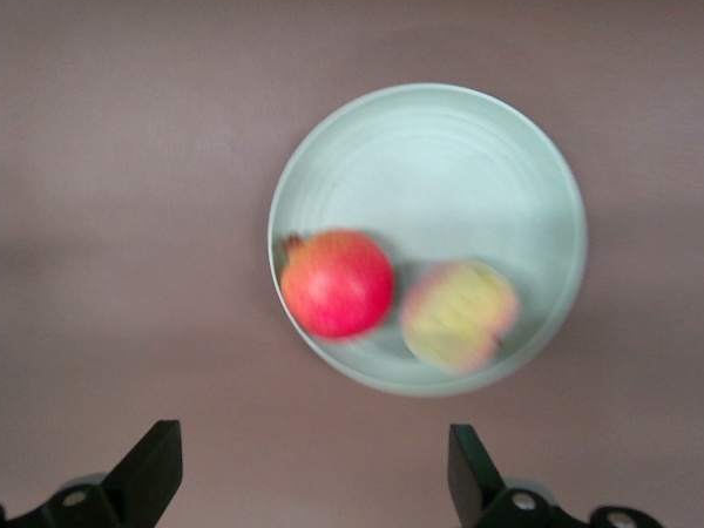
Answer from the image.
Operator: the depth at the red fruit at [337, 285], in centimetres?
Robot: 29.7
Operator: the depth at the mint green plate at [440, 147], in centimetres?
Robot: 33.8
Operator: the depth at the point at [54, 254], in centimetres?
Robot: 38.3
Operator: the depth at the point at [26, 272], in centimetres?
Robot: 38.8
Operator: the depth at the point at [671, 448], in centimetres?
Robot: 36.1
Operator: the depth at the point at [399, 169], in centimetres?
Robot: 34.5
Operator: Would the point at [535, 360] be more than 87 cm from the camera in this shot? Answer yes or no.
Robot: no
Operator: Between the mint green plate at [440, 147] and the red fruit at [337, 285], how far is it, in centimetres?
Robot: 13.2
